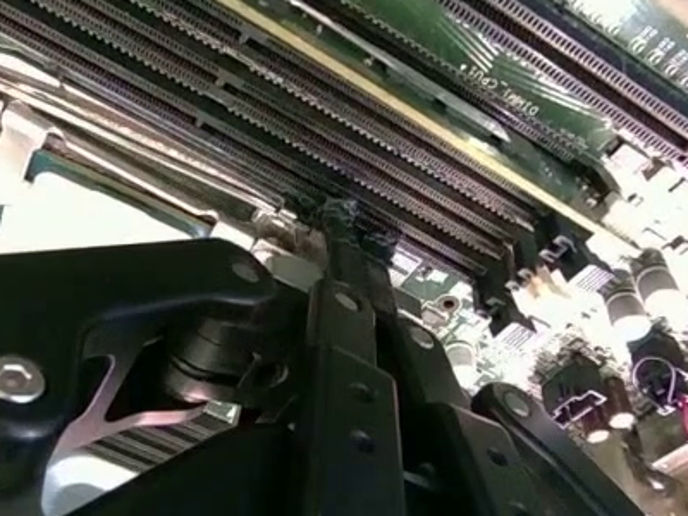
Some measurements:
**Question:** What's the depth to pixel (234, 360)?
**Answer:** ~108mm

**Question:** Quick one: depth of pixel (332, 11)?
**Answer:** ~125mm

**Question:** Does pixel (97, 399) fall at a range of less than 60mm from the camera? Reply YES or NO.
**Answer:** NO

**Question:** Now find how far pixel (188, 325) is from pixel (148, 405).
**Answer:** ~14mm

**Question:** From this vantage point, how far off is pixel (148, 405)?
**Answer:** ~102mm

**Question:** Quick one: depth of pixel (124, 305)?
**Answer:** ~89mm

